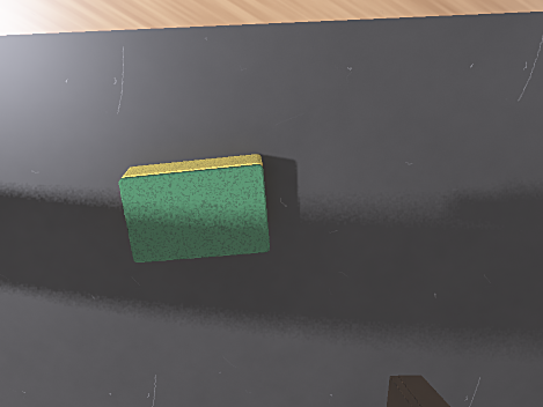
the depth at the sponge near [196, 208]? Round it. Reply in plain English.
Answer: The sponge near [196, 208] sits 34 centimeters from the camera.
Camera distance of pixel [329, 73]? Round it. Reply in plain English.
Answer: Pixel [329, 73] lies at roughly 35 centimeters from the camera.
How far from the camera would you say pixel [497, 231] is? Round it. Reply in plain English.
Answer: The camera sees pixel [497, 231] at a depth of 40 centimeters.
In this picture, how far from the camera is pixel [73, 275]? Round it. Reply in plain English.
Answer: In camera coordinates, pixel [73, 275] has a depth of 39 centimeters.
